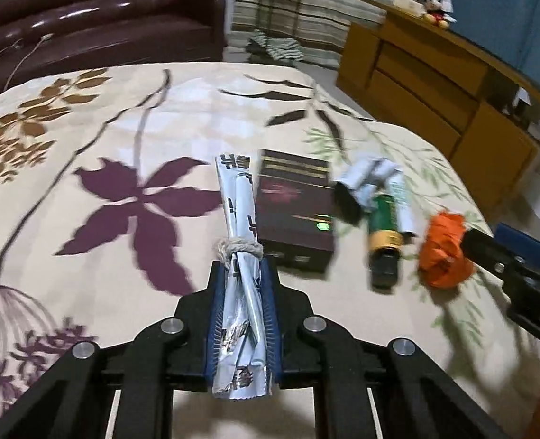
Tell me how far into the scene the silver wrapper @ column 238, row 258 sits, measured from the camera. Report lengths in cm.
11.5
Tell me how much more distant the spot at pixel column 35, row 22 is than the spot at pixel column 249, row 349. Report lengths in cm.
92.4
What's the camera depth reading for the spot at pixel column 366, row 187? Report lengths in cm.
21.8
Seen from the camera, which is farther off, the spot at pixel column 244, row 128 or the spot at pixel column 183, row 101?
spot at pixel column 183, row 101
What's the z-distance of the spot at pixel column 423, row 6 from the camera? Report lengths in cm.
111.5
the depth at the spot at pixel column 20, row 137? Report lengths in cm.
21.0
